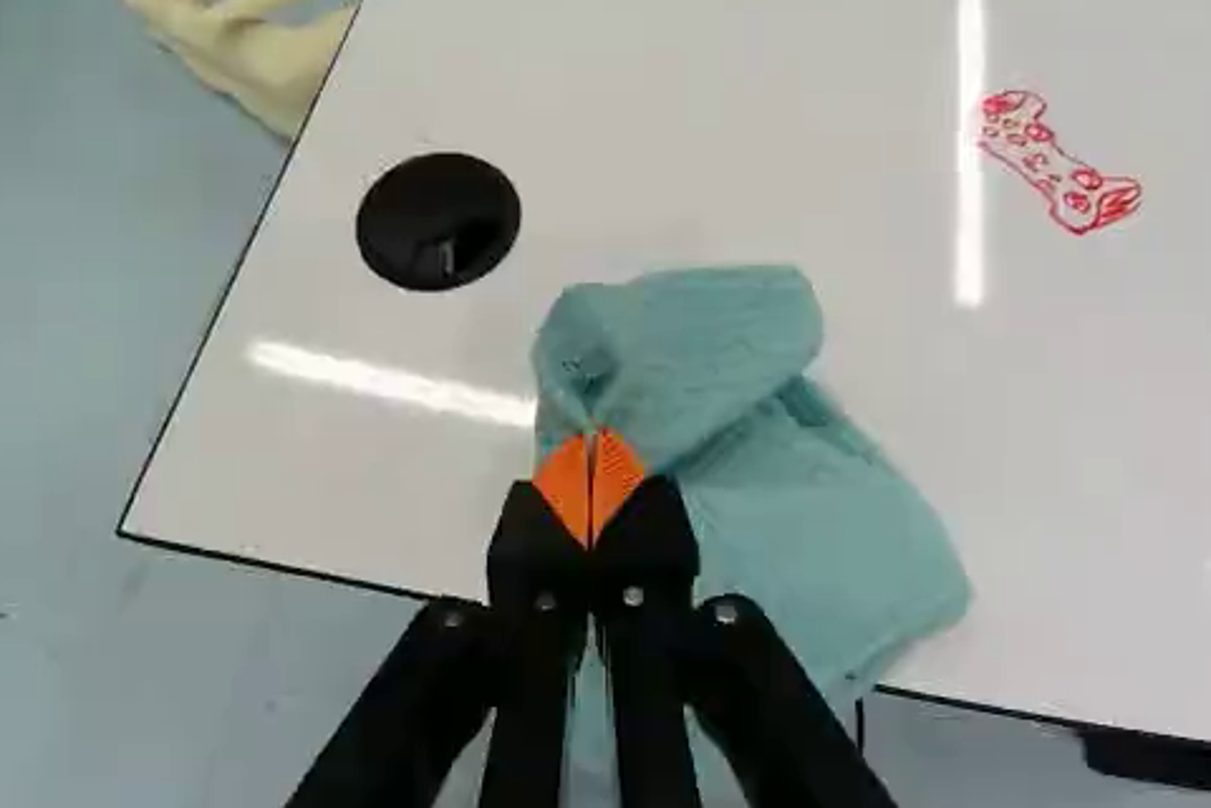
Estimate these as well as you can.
Q: how wide would u say the round black disc is
A: About 4 inches
Q: Find the distance between the round black disc and the camera.
A: About 13 inches
